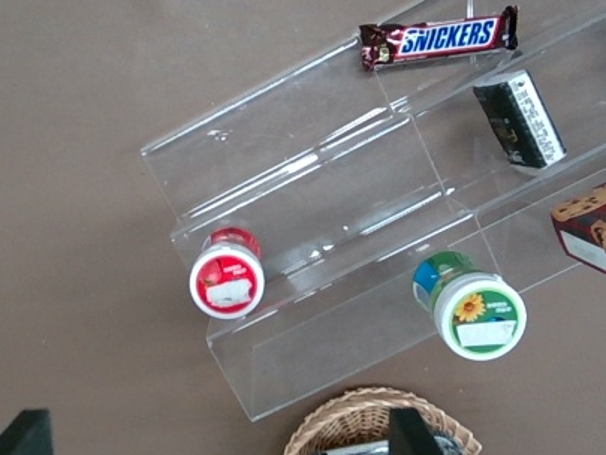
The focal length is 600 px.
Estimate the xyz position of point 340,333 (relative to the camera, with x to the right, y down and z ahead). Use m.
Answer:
(0.033, 0.093, 0.530)

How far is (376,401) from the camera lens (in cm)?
60.5

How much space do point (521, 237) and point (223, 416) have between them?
343 mm

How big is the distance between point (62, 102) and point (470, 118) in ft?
1.264

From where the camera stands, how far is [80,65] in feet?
1.760

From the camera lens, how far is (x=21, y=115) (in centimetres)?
54.3

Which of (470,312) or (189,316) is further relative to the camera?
(189,316)

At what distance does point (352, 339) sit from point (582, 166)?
272 mm

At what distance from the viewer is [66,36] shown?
531 mm

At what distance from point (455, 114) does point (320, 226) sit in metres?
0.166

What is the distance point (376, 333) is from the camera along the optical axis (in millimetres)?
528

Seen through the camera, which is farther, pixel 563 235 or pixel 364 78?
pixel 364 78

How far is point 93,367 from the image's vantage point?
0.601 metres

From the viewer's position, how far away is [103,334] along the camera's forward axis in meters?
0.594

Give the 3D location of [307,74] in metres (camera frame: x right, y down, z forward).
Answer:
(0.004, -0.142, 0.547)

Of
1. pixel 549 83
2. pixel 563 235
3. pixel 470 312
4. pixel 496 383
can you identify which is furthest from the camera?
pixel 496 383

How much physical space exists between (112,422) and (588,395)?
49.1 cm

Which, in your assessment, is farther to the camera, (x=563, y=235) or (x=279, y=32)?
(x=279, y=32)

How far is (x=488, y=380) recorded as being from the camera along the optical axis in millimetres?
629

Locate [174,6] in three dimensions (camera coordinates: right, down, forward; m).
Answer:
(-0.118, -0.203, 0.532)

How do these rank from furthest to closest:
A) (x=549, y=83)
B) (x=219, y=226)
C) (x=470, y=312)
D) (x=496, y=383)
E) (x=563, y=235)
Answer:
(x=496, y=383) → (x=549, y=83) → (x=219, y=226) → (x=563, y=235) → (x=470, y=312)

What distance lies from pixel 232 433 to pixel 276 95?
351 mm

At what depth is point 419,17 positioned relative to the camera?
546mm
